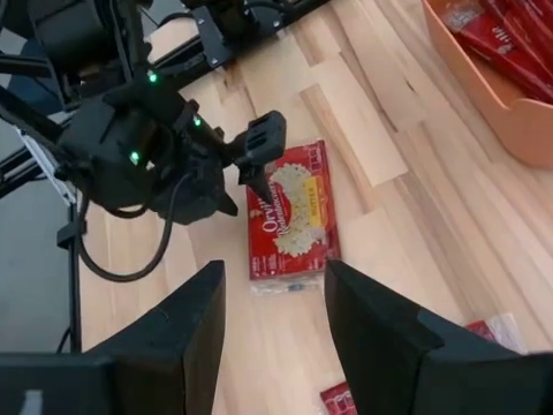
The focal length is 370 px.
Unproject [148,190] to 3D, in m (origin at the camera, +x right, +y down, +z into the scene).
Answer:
(-0.105, -0.014, 0.296)

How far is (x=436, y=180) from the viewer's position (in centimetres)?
40.9

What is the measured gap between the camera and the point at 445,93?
17.48 inches

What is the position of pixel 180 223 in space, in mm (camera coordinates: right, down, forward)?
(-94, 15, 354)

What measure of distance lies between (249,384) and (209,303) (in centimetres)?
35.6

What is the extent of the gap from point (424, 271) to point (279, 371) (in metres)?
0.178

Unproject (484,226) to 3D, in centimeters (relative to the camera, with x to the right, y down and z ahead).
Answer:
(20.0, 1.8, 37.5)

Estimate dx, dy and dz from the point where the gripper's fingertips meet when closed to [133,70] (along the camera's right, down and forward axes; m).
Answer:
(-0.110, -0.123, 0.164)

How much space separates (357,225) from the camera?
1.374 feet

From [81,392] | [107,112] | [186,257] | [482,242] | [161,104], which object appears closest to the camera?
[81,392]

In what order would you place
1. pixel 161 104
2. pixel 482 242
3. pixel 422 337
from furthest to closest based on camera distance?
pixel 482 242
pixel 161 104
pixel 422 337

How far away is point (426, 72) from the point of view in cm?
46.3

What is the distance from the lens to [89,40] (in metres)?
0.269

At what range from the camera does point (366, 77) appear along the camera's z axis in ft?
1.610

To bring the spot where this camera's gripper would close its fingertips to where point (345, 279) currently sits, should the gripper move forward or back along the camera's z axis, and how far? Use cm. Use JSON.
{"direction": "back", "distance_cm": 1.8}

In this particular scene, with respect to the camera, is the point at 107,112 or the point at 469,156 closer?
the point at 107,112

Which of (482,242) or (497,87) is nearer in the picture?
(482,242)

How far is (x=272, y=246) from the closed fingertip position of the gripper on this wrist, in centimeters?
30.8

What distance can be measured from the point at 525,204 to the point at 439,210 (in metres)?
0.074

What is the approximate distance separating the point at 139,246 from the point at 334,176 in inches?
11.21

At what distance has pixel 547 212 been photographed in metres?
0.362

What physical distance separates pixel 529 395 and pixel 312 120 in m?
0.473

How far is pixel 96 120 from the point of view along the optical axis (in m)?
0.263

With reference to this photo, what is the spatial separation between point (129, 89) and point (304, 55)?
0.333 m

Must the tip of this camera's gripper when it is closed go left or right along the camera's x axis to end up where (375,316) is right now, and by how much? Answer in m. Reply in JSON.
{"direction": "right", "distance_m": 0.018}

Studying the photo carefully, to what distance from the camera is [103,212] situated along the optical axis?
566 mm

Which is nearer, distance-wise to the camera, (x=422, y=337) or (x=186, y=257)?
(x=422, y=337)
